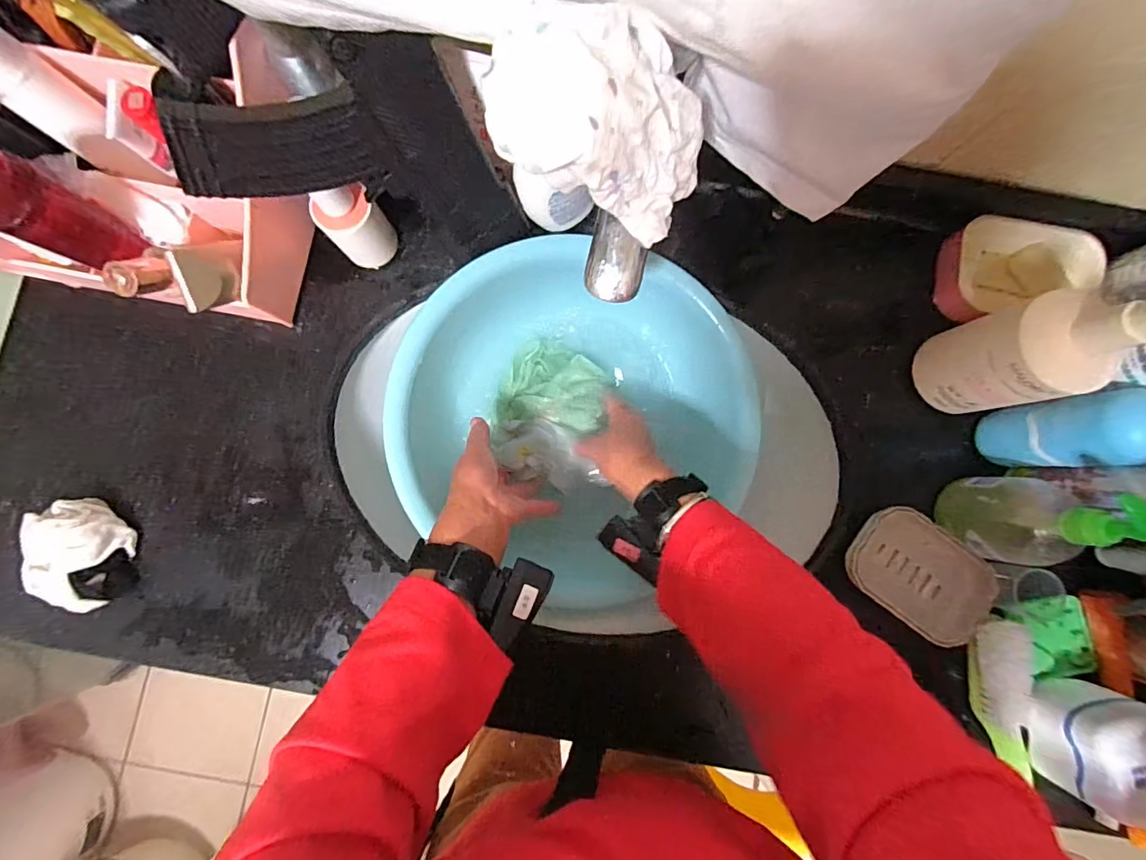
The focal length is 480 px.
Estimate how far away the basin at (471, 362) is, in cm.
49.6
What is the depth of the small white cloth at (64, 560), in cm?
41.6
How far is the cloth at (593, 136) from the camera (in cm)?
28.9
